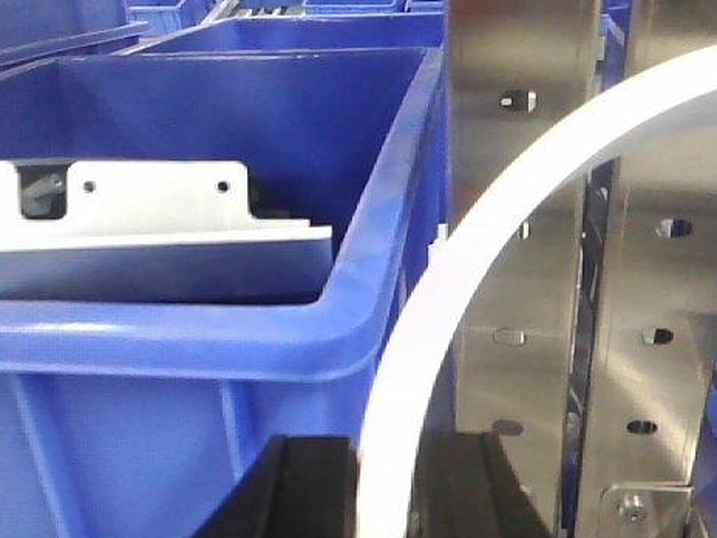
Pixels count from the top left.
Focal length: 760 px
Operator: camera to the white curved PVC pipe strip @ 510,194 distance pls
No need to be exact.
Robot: ~13 centimetres.
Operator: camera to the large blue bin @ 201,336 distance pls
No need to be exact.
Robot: ~21 centimetres.
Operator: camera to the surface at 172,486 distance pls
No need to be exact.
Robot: ~26 centimetres.
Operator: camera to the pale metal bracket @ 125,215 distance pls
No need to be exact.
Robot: ~24 centimetres.
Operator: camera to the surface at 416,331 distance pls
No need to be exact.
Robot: ~12 centimetres.
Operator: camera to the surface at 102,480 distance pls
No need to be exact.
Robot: ~27 centimetres.
